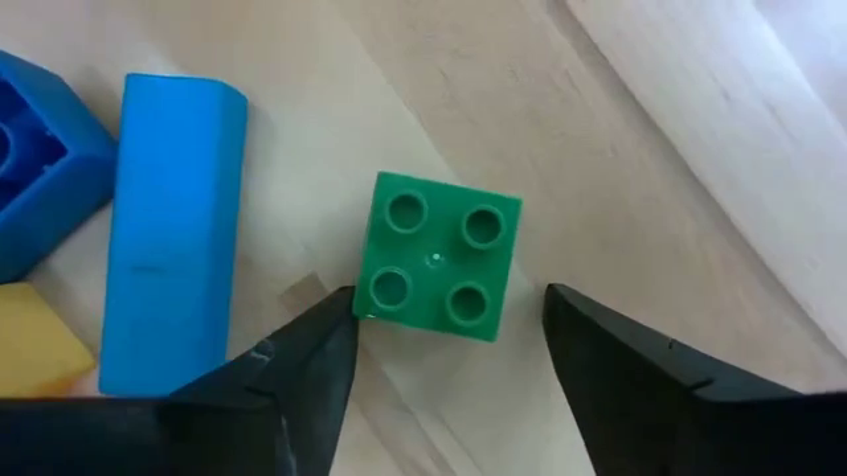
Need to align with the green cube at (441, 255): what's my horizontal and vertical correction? Left 0.7 cm, then up 2.4 cm.
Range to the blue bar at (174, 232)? About 8.8 cm.
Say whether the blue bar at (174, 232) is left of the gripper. Yes.
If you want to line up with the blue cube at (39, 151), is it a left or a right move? Left.
